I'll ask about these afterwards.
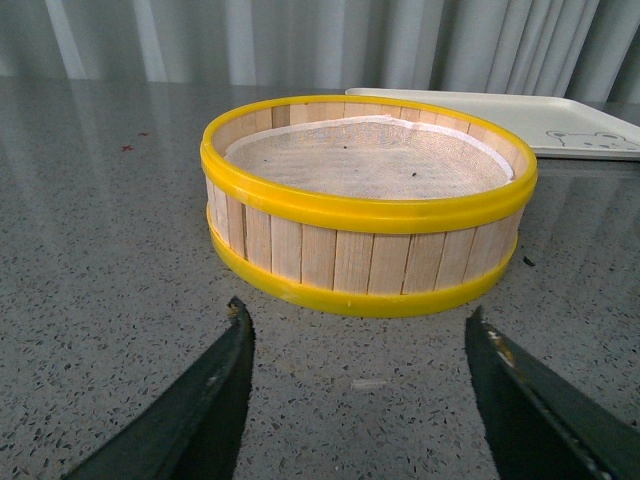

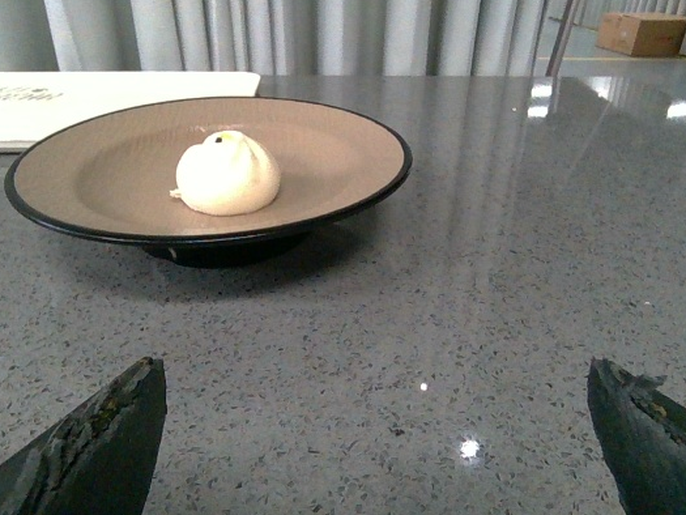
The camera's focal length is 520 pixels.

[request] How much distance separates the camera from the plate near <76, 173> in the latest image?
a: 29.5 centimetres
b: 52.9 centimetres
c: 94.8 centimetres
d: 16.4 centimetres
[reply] a
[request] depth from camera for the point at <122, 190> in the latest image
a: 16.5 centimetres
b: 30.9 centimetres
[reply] b
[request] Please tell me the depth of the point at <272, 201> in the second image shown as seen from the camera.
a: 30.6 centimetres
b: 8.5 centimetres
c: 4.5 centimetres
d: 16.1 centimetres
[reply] a
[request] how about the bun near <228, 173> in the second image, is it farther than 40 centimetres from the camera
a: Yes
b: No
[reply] b
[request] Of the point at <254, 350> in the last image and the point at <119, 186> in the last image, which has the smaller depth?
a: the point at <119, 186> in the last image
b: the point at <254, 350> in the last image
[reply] b
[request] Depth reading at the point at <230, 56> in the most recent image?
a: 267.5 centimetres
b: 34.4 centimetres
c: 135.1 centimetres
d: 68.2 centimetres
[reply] d
